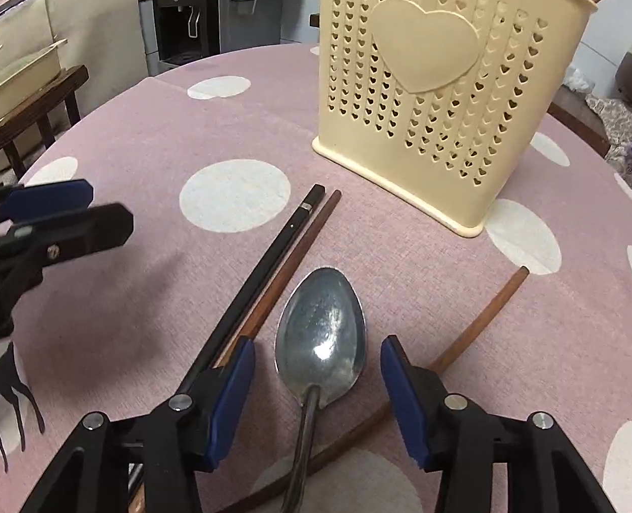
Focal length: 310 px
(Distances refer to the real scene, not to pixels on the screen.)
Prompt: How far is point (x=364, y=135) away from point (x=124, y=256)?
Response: 16.0 centimeters.

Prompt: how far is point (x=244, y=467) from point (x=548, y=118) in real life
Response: 55.6 centimeters.

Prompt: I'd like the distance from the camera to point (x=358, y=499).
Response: 9.0 centimeters.

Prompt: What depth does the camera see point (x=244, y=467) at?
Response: 9.6 centimeters.

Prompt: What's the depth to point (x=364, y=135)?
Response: 18.1 centimeters.

